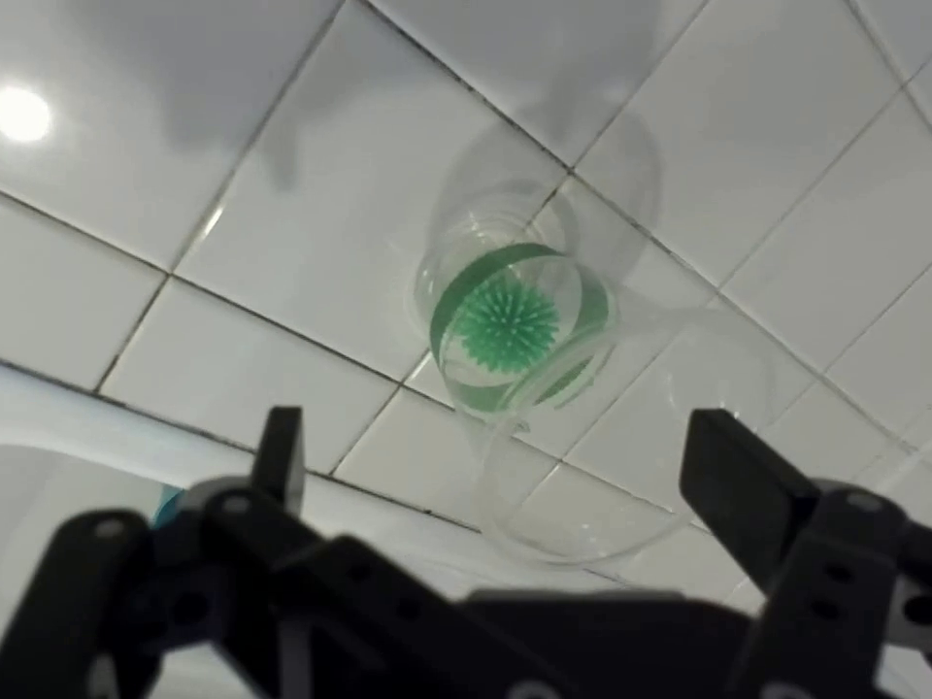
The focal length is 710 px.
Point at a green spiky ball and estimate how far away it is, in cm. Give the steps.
Pixel: (510, 318)
Edge pixels: (484, 366), (526, 285)
Size in the image = √((526 - 484)² + (366 - 285)²) = 91 px
Physical size ≈ 3.9 cm
Distance from the camera = focal length · physical size / size in the image = 710 · 3.9 / 91 = 30.4 cm
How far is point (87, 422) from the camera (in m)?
0.272
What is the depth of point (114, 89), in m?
0.216
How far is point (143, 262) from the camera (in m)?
0.247
